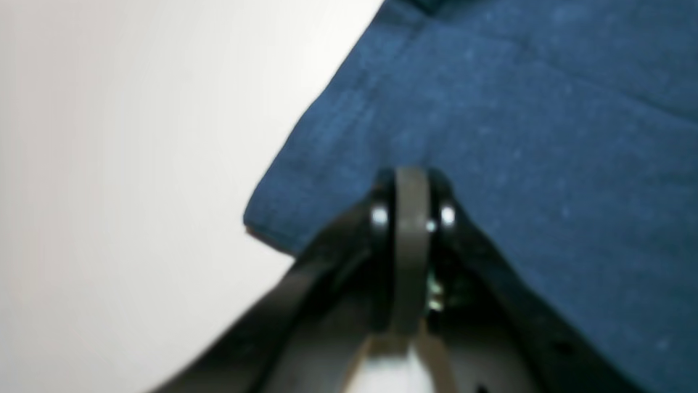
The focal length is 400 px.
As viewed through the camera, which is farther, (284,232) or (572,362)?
(284,232)

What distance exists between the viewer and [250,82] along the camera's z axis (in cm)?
15.3

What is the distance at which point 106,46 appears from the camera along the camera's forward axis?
0.178 m

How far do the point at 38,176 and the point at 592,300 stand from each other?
199mm

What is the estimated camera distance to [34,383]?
0.136m

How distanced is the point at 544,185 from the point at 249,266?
97 mm

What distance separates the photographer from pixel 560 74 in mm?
130

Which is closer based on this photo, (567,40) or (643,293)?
(643,293)

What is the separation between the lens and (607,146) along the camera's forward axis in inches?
4.67

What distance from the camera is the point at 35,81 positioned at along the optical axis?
0.182 m

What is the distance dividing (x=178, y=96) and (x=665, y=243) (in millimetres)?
173

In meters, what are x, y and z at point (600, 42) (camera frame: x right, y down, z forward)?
(0.089, -0.055, 0.131)

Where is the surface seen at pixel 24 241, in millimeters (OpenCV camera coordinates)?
(-115, 17, 156)

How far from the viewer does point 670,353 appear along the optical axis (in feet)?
0.310

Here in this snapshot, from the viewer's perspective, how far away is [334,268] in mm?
82

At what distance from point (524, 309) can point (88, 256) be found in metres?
0.144

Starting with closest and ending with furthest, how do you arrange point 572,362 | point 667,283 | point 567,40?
1. point 572,362
2. point 667,283
3. point 567,40

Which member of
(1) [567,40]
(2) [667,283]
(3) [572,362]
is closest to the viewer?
(3) [572,362]

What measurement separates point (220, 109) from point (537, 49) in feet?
0.383

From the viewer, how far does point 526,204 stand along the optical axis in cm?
11.8

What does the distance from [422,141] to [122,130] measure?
0.367 ft

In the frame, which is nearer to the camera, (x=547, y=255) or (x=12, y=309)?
(x=547, y=255)

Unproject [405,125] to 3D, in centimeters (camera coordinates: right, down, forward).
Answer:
(2.0, -2.5, 13.7)
